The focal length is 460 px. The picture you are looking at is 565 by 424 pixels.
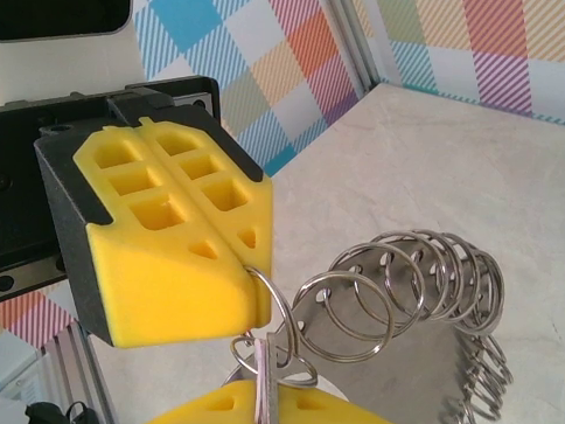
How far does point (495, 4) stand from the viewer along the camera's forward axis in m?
0.612

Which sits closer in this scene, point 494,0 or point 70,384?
point 494,0

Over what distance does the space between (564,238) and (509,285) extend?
0.082m

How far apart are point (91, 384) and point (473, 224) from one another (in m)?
0.590

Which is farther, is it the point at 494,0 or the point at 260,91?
the point at 260,91

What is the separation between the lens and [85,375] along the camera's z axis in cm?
69.1

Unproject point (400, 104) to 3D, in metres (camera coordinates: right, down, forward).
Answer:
(0.205, -0.186, 0.819)

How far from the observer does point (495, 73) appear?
686 mm

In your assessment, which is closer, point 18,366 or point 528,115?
point 528,115

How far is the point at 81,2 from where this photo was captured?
130 millimetres

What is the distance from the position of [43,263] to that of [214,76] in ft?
2.218

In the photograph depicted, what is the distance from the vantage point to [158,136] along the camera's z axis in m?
0.128

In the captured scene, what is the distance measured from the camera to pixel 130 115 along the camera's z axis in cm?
13.6

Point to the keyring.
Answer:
[405,286]

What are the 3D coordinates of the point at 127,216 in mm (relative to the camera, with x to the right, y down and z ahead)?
(-35, 1, 101)

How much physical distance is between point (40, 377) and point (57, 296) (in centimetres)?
13.8

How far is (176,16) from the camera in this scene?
712 millimetres

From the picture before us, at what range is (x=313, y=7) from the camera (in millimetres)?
831
